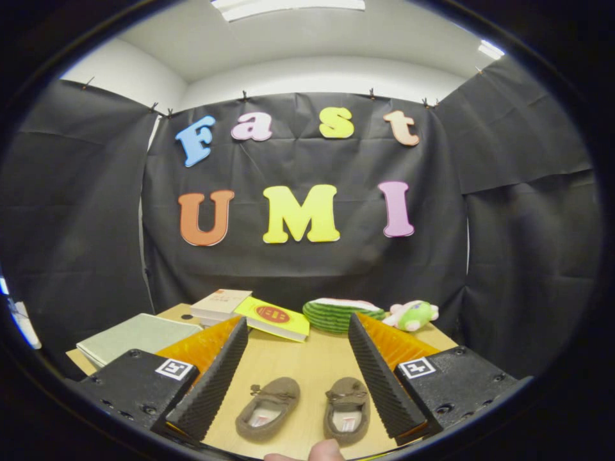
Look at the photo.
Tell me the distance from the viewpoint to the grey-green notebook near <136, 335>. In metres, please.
0.341 m.
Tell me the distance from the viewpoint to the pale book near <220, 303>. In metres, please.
0.692 m.
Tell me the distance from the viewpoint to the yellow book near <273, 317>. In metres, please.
0.666 m.
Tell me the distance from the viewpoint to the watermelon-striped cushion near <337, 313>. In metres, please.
0.648 m.
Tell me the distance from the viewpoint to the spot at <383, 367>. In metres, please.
0.071 m.
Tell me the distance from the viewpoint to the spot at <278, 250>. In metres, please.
0.994 m.
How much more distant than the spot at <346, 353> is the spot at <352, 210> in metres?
The gap is 0.483 m.
